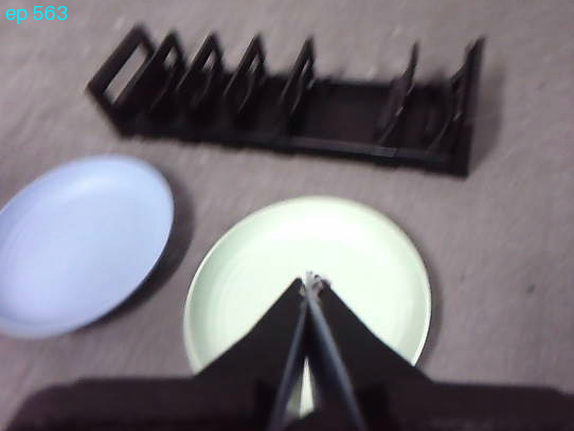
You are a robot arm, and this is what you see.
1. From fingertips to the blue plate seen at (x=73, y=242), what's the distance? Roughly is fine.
Approximately 0.43 m.
